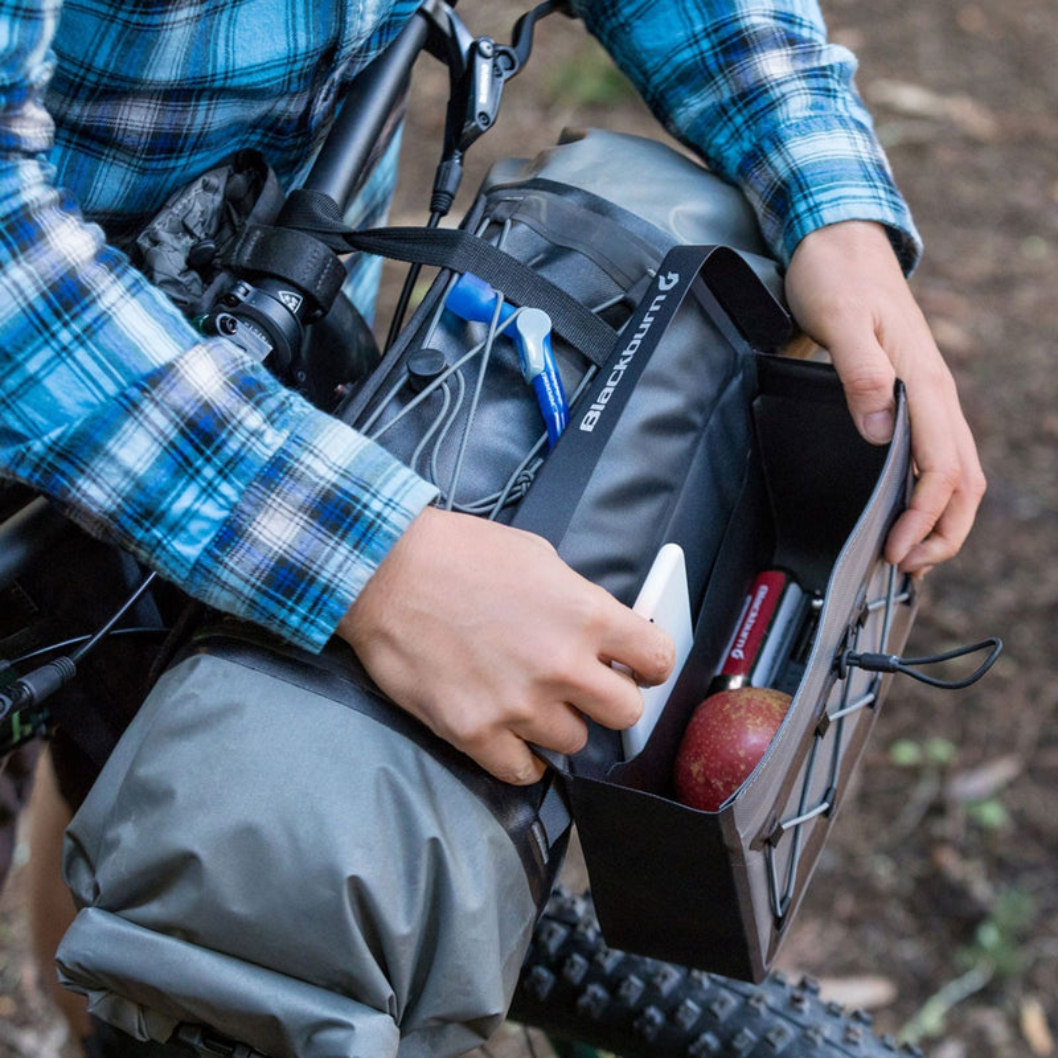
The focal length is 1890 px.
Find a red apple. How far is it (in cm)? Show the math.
Pixel: (725, 743)
Opposite edges: (683, 802), (769, 688)
Size in the image = √((769 - 683)² + (802 - 688)²) = 143 px
Physical size ≈ 7.5 cm
Distance = focal length · physical size / size in the image = 1890 · 7.5 / 143 = 99.1 cm
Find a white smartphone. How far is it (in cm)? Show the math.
Pixel: (676, 623)
Opposite edges: (634, 755), (676, 544)
Size in the image = √((676 - 634)² + (755 - 544)²) = 215 px
Physical size ≈ 11.2 cm
Distance = focal length · physical size / size in the image = 1890 · 11.2 / 215 = 98.5 cm
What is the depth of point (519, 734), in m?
0.907
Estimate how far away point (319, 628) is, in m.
0.889
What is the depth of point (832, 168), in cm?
112.3
